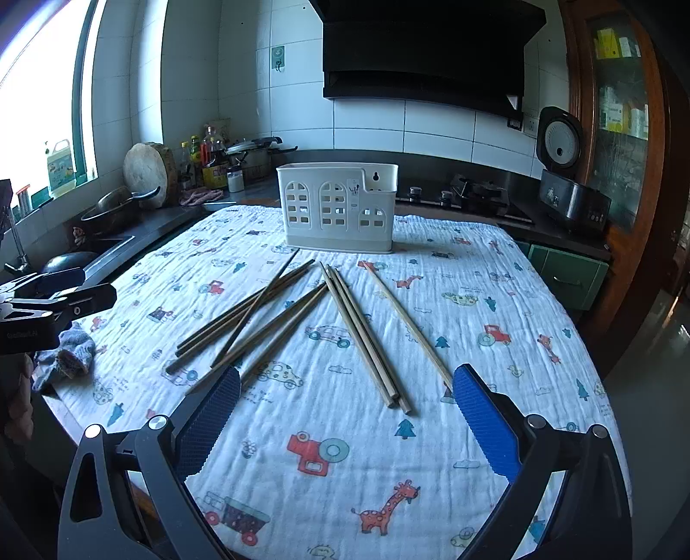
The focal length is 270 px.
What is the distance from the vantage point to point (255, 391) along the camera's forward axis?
0.716 ft

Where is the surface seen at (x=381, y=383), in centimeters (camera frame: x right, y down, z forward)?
(3.3, 7.8, 22.1)

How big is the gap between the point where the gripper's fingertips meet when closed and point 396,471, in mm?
103

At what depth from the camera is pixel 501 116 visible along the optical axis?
2.819ft

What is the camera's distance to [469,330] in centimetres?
28.2

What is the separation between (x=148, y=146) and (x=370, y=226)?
0.933 metres

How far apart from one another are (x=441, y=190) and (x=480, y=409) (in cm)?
103.2

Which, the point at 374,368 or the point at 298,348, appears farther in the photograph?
the point at 298,348

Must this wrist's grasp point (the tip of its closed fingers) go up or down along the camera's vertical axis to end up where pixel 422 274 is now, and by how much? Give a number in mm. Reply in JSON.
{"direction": "up", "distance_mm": 65}

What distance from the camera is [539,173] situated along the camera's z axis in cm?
95.0

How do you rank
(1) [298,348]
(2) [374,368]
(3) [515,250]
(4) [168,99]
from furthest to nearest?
(4) [168,99]
(3) [515,250]
(1) [298,348]
(2) [374,368]

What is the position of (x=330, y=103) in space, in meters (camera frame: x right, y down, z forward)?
(-0.063, -0.887, 1.011)

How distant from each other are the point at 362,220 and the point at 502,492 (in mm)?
398

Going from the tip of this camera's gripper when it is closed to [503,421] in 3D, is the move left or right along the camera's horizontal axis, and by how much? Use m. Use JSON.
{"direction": "right", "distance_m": 0.049}

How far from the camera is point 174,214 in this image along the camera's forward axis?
0.766 metres

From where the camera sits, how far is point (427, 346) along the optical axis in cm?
25.4

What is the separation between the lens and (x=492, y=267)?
0.415m

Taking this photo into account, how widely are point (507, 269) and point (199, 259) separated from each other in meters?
0.557

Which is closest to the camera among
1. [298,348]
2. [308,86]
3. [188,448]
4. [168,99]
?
[188,448]

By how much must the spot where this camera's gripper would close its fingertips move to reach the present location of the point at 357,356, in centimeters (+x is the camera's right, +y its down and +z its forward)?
(1.2, 2.5, 12.6)

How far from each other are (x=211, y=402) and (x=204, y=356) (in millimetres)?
199

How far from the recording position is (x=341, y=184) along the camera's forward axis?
381 millimetres

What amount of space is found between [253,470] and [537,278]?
50.1cm

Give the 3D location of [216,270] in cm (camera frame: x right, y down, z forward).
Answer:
(-20.7, -3.8, 39.8)

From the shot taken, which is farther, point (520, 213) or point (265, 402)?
point (520, 213)

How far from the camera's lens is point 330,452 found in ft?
0.568

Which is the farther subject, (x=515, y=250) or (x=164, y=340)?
(x=515, y=250)
